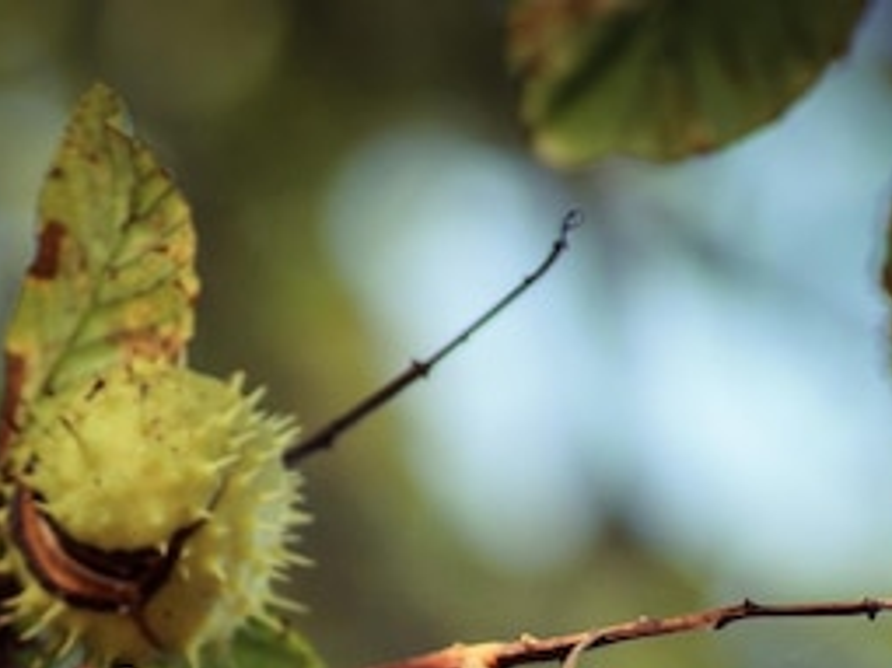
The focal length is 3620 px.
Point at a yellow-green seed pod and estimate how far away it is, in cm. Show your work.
Location: (152, 512)
Edge pixels: (57, 634), (243, 386)
Size in pixels = sqrt((243 - 57)^2 + (634 - 386)^2) = 310 px
Actual size: about 5.1 cm
Depth = focal length * actual size / size in pixels = 3620 * 5.1 / 310 = 59.6 cm
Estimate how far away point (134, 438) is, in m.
0.589
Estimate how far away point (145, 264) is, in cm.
61.7
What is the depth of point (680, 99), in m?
0.666
